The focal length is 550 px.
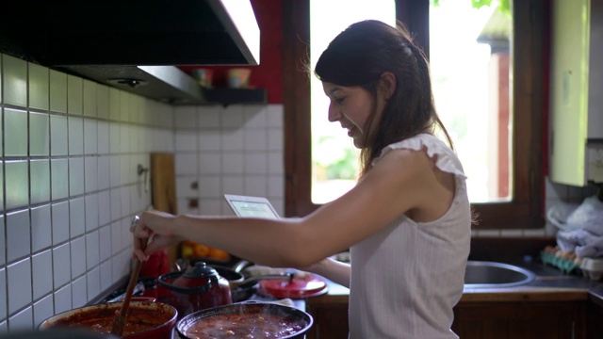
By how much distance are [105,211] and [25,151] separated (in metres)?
0.52

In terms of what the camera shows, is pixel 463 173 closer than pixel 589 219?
Yes

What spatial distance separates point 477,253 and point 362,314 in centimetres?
153

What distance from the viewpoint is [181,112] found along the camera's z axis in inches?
99.7

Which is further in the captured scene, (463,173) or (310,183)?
(310,183)

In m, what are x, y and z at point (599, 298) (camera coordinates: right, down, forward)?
(0.98, 0.43, 1.82)

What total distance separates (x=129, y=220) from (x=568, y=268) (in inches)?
65.2

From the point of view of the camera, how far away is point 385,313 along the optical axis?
3.49 ft

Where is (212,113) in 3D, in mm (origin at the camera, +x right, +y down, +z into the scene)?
(-406, -256, 2529)

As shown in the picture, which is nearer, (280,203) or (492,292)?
(492,292)

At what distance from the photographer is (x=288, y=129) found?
2.52m

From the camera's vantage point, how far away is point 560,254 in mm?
2234

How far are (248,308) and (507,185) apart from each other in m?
1.72

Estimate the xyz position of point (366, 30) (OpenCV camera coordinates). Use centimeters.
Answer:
(13, -27, 106)

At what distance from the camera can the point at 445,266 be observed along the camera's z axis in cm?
105

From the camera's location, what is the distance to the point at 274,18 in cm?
249

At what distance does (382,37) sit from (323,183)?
5.31ft

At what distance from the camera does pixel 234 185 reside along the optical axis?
2545 millimetres

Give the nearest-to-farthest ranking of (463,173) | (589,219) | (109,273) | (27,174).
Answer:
1. (463,173)
2. (27,174)
3. (109,273)
4. (589,219)

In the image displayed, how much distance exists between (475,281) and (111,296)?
1.52 meters

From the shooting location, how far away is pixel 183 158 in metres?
2.54

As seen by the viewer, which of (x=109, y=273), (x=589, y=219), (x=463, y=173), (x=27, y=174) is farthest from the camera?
(x=589, y=219)

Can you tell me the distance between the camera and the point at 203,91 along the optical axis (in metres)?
2.27
